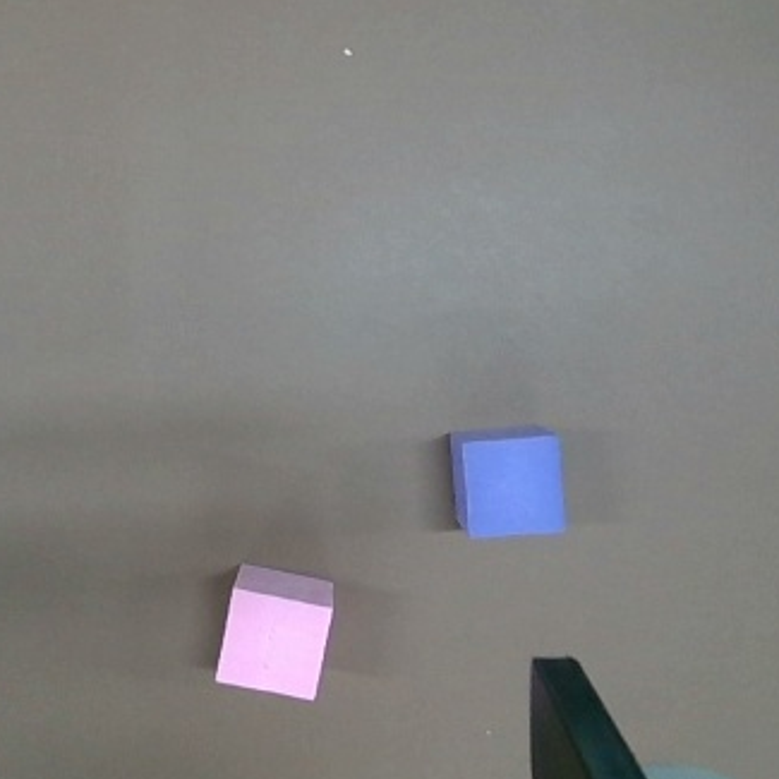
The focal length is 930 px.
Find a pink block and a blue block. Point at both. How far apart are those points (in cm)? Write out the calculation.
Pink block: at (279, 610), depth ≈ 57.2 cm
Blue block: at (509, 473), depth ≈ 56.5 cm
Offset in the image plane ≈ 16.4 cm
Depth offset = 57.2 - 56.5 = 0.7 cm
Total distance = sqrt(offset in the image plane^2 + depth offset^2) = sqrt(16.4^2 + 0.7^2) = 16.4 cm
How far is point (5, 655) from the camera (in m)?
0.628
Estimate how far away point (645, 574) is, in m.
0.626
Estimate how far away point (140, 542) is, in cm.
62.7
